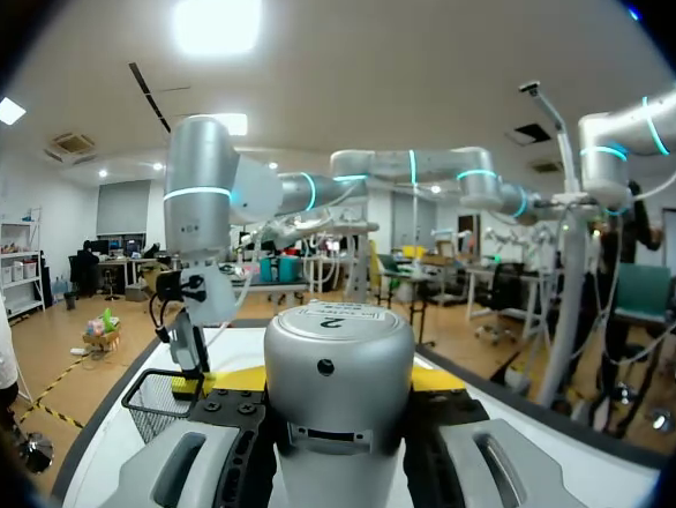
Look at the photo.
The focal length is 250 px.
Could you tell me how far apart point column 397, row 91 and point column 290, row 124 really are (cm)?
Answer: 151.4 centimetres.
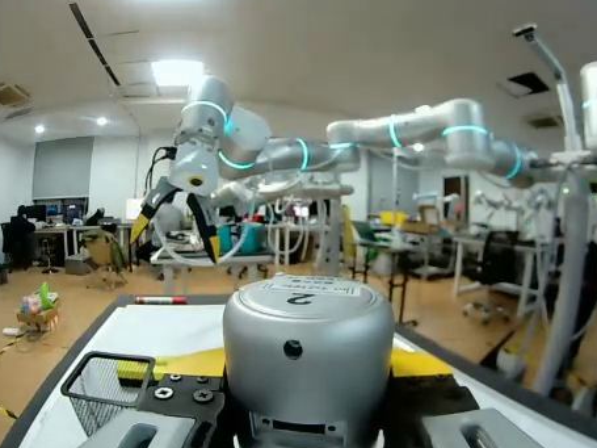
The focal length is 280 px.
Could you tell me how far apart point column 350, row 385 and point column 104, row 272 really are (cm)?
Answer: 447.3 centimetres.
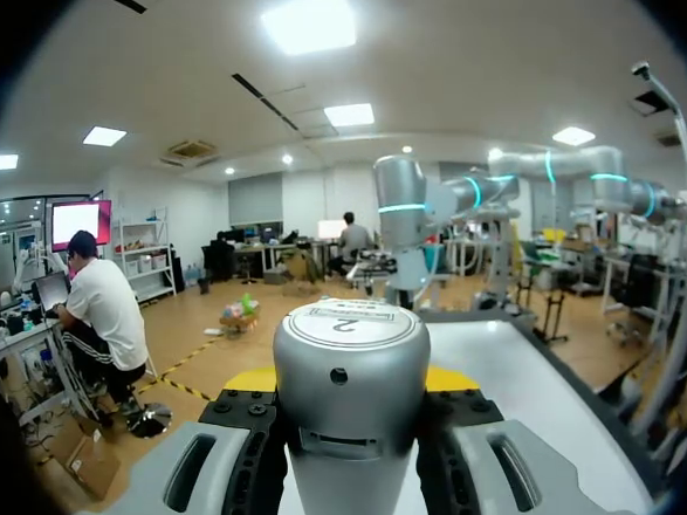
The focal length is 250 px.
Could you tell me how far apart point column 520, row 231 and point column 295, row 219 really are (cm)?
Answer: 462.9 centimetres.
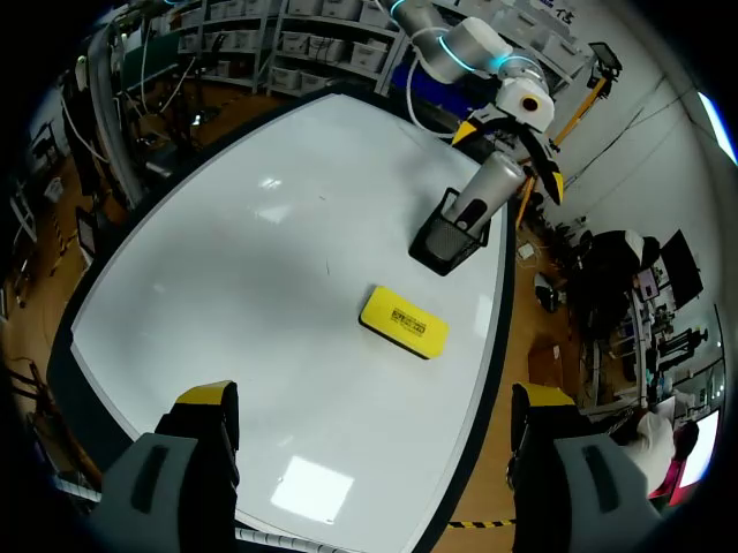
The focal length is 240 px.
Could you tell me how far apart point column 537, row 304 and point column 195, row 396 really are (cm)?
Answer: 201.4 centimetres.
